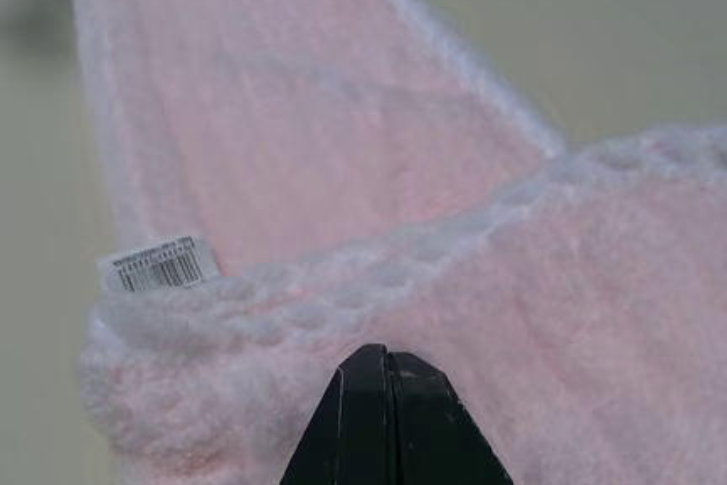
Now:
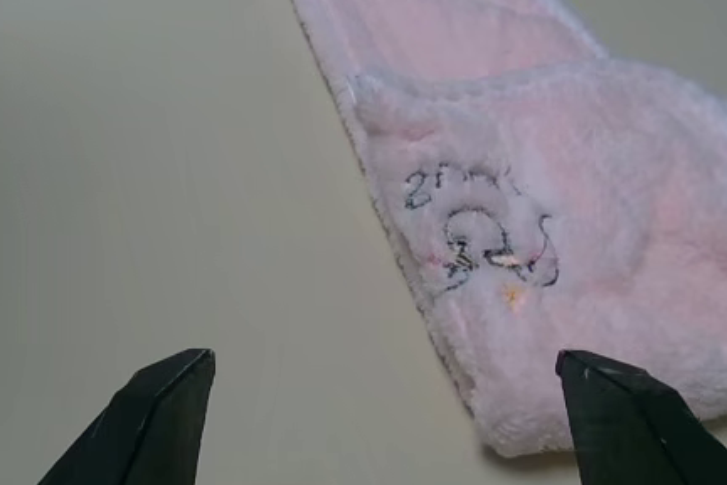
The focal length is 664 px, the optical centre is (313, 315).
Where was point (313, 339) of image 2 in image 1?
out of view
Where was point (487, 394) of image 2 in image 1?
out of view
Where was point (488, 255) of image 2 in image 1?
out of view
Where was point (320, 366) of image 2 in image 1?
out of view
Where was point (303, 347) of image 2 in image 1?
out of view
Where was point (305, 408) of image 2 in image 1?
out of view
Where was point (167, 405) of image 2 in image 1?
on the gripper
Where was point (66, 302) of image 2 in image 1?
out of view
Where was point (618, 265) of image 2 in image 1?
out of view
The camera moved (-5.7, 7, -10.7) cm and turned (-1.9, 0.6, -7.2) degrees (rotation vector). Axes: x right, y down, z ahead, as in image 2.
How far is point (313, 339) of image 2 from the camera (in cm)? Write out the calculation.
Same point in image 1: out of view, so can't triangulate
Depth ≈ 19.4 cm
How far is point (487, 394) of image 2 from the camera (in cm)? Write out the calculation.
Same point in image 1: out of view, so can't triangulate
Depth ≈ 17.6 cm
